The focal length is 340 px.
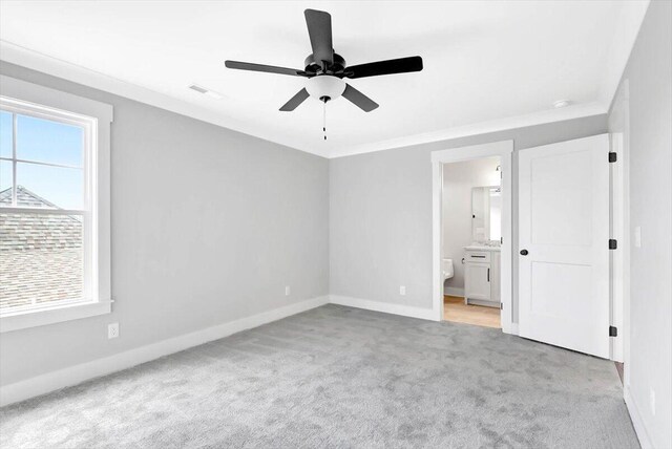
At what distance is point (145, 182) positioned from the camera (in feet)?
10.3

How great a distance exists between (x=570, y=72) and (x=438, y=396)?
2.72 metres

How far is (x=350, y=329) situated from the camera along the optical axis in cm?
406

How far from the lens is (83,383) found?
2660 millimetres

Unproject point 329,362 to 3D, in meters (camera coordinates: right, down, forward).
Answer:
(-0.06, 1.25, 3.10)

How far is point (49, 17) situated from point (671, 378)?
3.70 meters

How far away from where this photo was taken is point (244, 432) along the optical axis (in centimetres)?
204

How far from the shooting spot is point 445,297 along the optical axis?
6.21 meters

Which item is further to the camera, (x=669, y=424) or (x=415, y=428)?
(x=415, y=428)

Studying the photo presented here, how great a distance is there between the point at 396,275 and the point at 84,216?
3.64 meters

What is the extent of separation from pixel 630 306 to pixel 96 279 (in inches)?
156

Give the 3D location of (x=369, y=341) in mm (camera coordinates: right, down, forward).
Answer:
(354, 1252, 3654)

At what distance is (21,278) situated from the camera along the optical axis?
247cm

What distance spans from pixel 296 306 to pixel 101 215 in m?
2.74

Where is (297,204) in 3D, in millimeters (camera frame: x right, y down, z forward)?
(-549, -293, 4898)

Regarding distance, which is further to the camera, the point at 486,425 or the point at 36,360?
the point at 36,360

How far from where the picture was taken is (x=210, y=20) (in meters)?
2.07

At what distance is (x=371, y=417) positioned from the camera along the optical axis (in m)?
2.20

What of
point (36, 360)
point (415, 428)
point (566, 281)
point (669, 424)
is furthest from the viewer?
point (566, 281)

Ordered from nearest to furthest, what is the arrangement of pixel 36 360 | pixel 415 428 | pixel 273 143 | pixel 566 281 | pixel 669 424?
pixel 669 424 < pixel 415 428 < pixel 36 360 < pixel 566 281 < pixel 273 143

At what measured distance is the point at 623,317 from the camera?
9.06 feet

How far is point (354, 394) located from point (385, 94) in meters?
2.56

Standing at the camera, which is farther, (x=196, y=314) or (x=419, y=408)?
(x=196, y=314)
